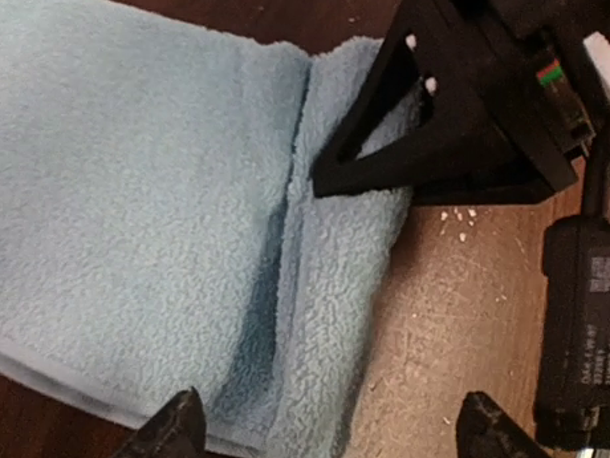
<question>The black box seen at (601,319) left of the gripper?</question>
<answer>no</answer>
